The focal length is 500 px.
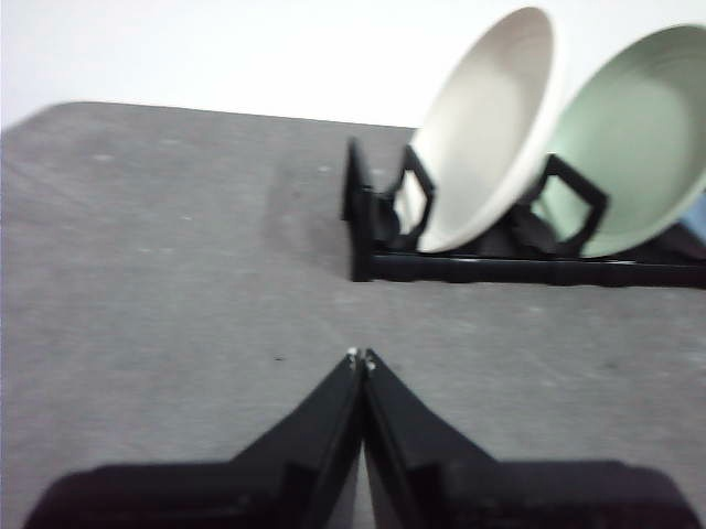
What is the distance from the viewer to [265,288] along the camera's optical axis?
371mm

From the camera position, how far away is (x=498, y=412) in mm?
291

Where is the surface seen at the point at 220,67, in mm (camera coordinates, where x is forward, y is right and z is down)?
(703, -197, -276)

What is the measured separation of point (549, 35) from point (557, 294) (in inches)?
7.61

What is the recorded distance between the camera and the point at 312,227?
1.503 ft

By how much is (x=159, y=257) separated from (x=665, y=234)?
46.1cm

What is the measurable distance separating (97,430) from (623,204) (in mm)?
412

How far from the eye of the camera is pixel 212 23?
67.3 cm

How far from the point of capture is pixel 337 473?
92 mm

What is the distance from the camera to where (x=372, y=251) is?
0.39 metres

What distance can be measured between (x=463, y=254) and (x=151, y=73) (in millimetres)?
542

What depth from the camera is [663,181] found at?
1.286 feet

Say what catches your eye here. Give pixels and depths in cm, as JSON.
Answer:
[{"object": "green plate", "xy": [640, 144], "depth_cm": 42.7}]

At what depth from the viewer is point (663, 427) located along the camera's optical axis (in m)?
0.29

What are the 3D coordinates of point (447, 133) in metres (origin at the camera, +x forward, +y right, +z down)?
(0.461, 0.079, -0.121)

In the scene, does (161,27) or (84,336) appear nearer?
(84,336)

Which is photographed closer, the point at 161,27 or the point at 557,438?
the point at 557,438

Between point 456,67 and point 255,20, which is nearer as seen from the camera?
point 456,67
